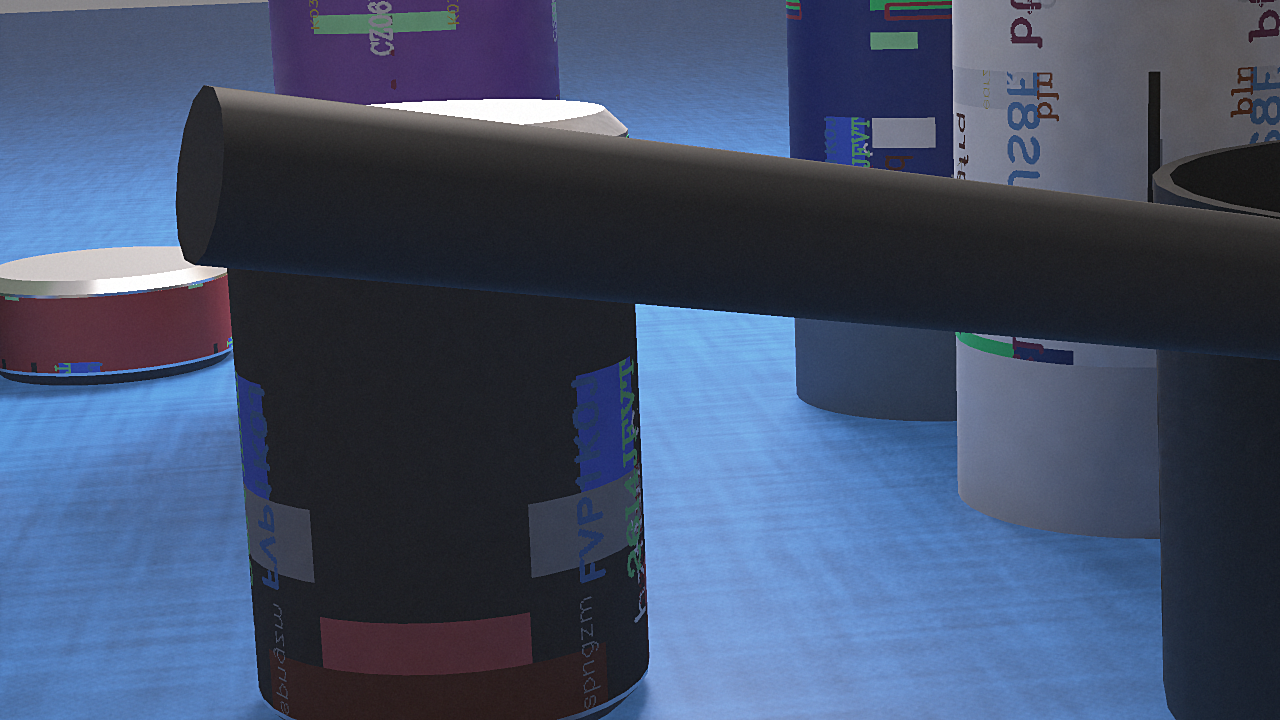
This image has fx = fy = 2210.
Input: How far is the can at (111, 316) to the spot at pixel (1148, 157)?
Output: 0.370m
Input: Which has the lower depth value, the spot at pixel (1127, 6) or the can at (111, 316)?
Output: the spot at pixel (1127, 6)
Input: does the spot at pixel (825, 325) sit further than 1m away from the lens
Output: nope
Input: At what distance from the camera does the spot at pixel (1127, 192) appear?
Output: 0.491m
